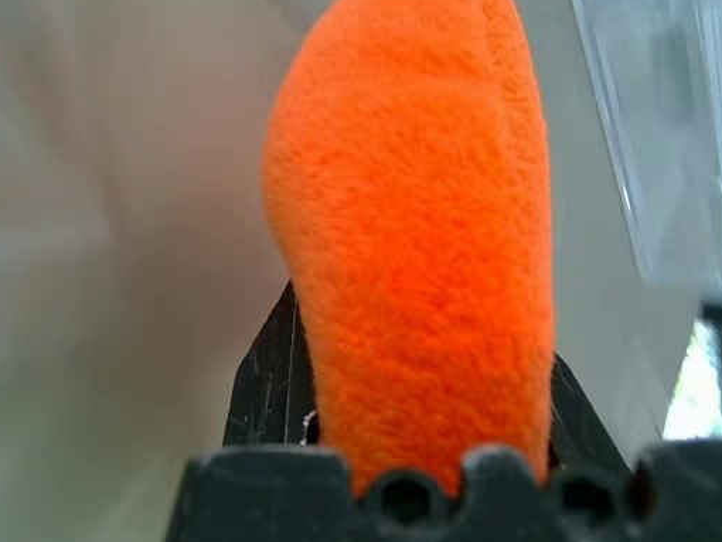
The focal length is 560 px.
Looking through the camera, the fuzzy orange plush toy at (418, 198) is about 6.1 centimeters away.
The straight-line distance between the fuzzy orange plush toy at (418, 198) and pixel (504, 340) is 1.7 centimeters.
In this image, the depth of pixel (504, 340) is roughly 5.9 centimeters.
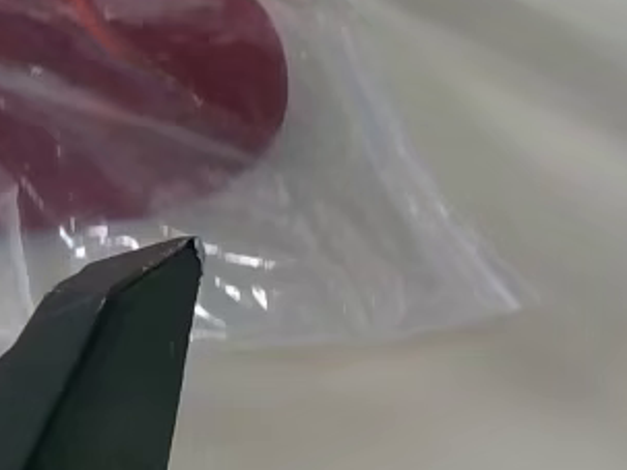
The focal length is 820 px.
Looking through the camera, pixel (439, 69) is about 35.0 centimeters away.
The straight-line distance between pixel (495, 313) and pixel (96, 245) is 12.0 centimeters.
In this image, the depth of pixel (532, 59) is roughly 37.8 centimeters.
